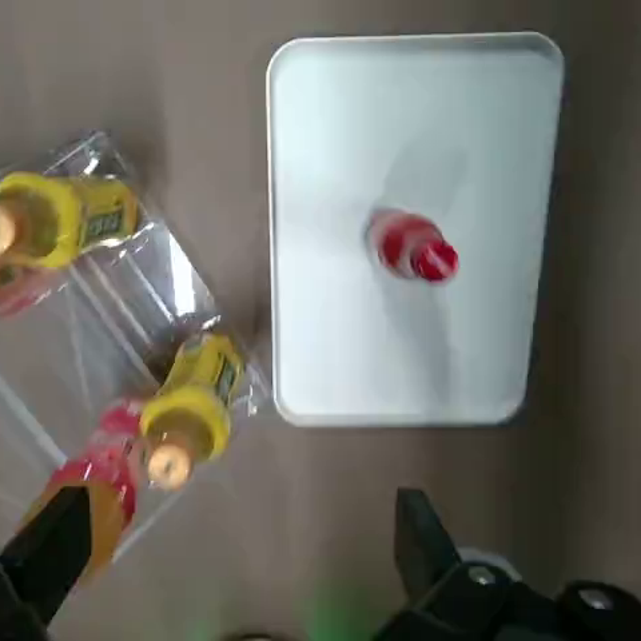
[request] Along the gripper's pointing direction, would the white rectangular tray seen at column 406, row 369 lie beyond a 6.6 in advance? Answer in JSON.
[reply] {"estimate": true}
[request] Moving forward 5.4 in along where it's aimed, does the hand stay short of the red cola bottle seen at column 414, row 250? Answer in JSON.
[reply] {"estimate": true}
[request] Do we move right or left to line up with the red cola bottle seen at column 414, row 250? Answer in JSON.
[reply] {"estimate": "right"}
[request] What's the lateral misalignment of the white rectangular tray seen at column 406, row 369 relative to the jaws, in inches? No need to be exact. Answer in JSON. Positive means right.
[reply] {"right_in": 6}
